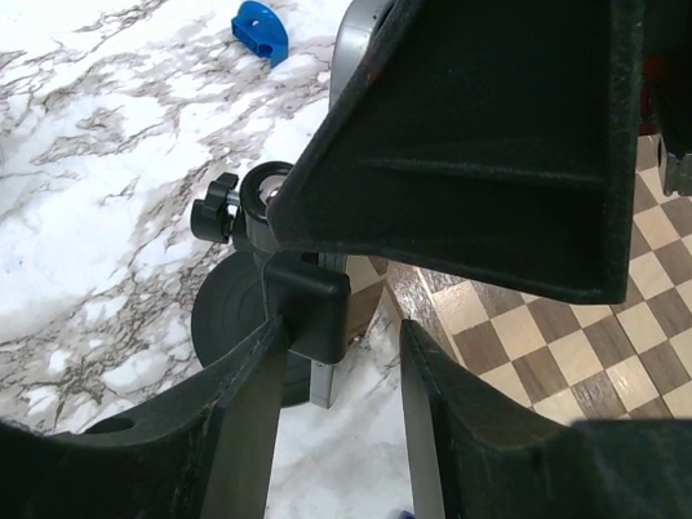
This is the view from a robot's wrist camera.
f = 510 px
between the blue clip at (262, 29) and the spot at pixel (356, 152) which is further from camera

The blue clip at (262, 29)

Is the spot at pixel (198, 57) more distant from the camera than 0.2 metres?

Yes

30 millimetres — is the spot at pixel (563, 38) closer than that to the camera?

No

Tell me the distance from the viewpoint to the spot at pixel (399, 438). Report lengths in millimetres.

Approx. 327 millimetres

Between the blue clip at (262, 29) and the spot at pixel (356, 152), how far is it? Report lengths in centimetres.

Approx. 35.5 centimetres

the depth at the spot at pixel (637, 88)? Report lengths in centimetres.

Approx. 6.3 centimetres

